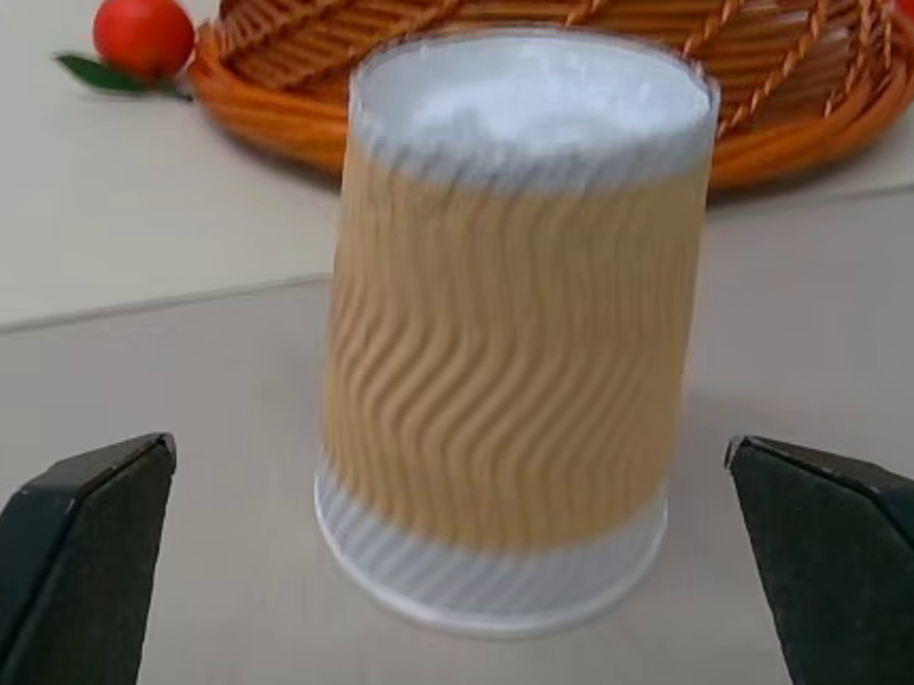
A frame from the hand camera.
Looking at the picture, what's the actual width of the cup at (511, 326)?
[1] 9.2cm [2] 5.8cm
2
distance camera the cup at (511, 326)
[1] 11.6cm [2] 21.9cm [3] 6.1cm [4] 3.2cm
1
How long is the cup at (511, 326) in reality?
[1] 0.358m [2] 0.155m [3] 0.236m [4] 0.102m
4
